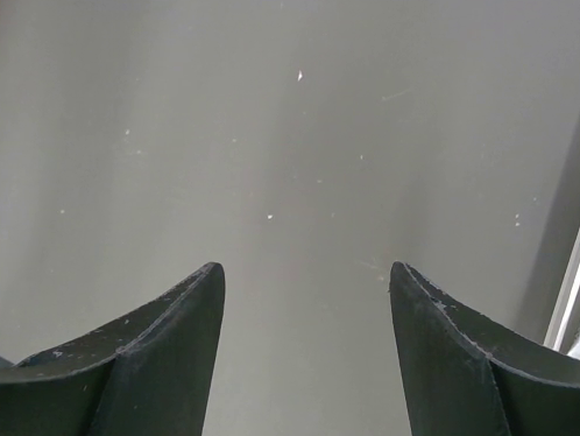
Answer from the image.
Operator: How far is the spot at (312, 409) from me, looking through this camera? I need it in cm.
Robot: Somewhere near 32.3 centimeters.
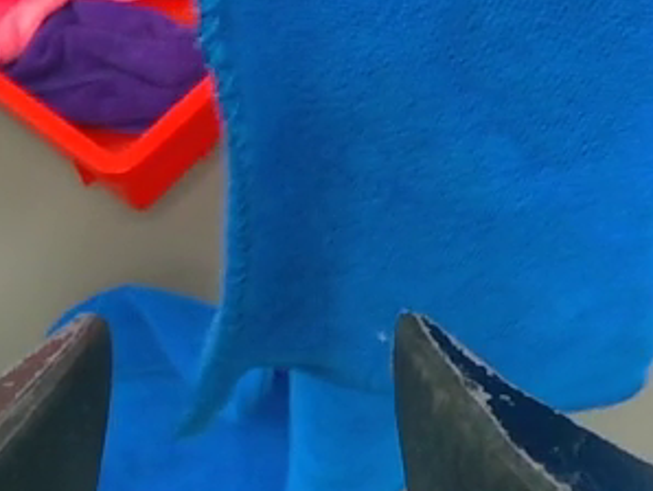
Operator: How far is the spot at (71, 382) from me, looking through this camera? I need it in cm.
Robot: Somewhere near 11.4 centimeters.
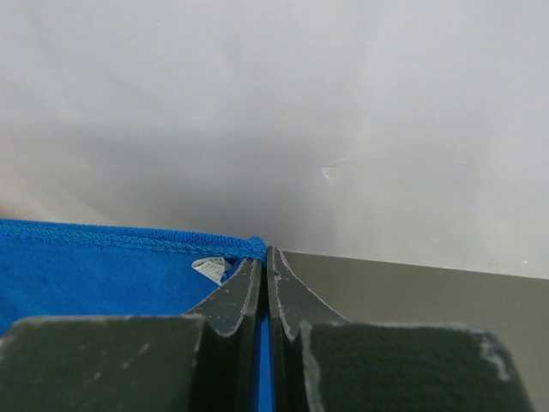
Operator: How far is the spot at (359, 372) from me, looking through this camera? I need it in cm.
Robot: Somewhere near 3.1 centimeters.
